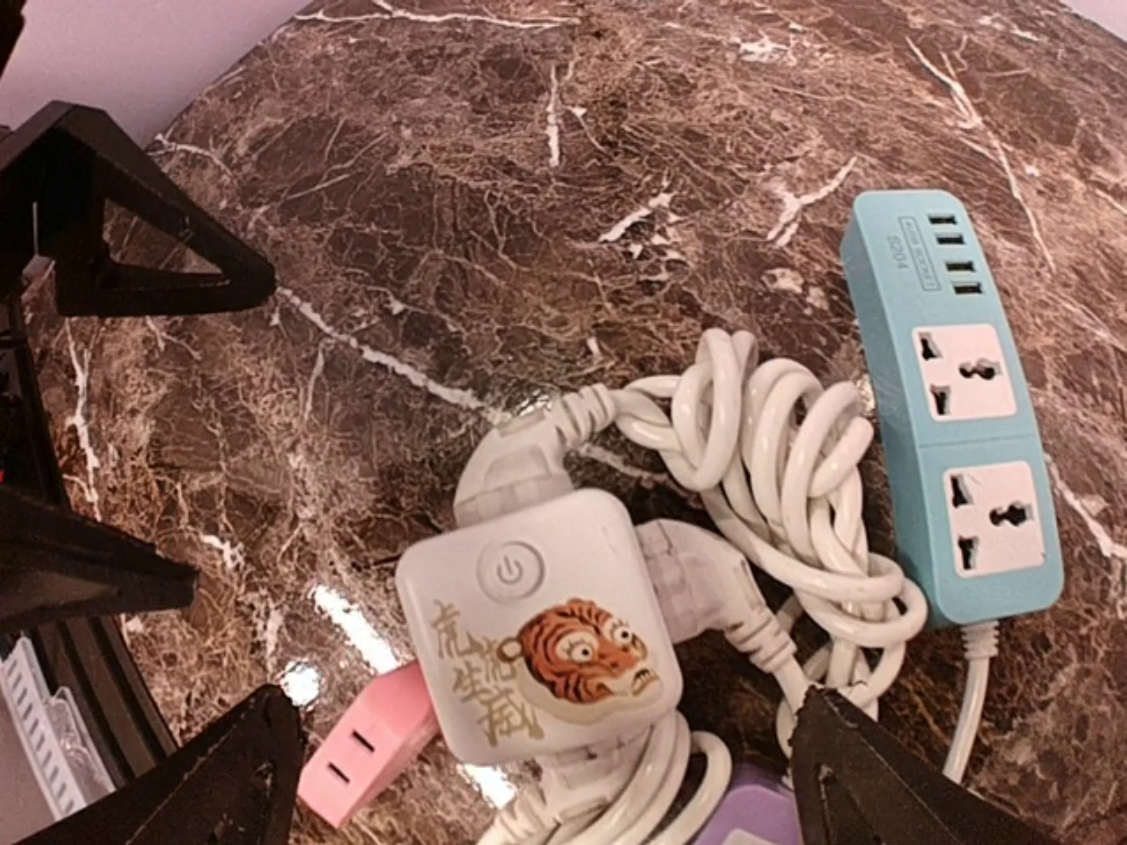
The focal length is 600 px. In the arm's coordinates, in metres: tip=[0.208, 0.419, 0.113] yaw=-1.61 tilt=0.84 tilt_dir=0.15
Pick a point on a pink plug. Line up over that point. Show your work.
Pink plug: at (390, 722)
Where the gripper would land: (580, 712)
Gap right in the picture ~ -0.048 m
Gap up in the picture ~ -0.005 m
Picture right, in the arm's axes = (cos(yaw), sin(yaw)) = (cos(-1.61), sin(-1.61)) = (-0.039, -0.999)
Picture up, in the arm's axes = (-sin(yaw), cos(yaw)) = (0.999, -0.039)
Move = gap right * picture right + gap up * picture up = -0.048 * (-0.039, -0.999) + (-0.005) * (0.999, -0.039) = (-0.003, 0.048) m
Goal = tip + move = (0.208, 0.419) + (-0.003, 0.048) = (0.205, 0.467) m
Length of the move = sqrt((-0.003)**2 + 0.048**2) = 0.048 m
Already lined up (within 0.02 m)? 0.048 >= 0.02, so no
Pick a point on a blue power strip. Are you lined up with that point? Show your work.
Blue power strip: at (969, 476)
Where the gripper would land: (580, 712)
Gap right in the picture ~ 0.118 m
Gap up in the picture ~ 0.056 m
Picture right, in the arm's axes = (cos(yaw), sin(yaw)) = (cos(-1.61), sin(-1.61)) = (-0.039, -0.999)
Picture up, in the arm's axes = (-sin(yaw), cos(yaw)) = (0.999, -0.039)
Move = gap right * picture right + gap up * picture up = 0.118 * (-0.039, -0.999) + 0.056 * (0.999, -0.039) = (0.051, -0.120) m
Goal = tip + move = (0.208, 0.419) + (0.051, -0.120) = (0.259, 0.299) m
Length of the move = sqrt(0.051**2 + (-0.120)**2) = 0.130 m
Lined up (within 0.02 m)? 0.130 >= 0.02, so no
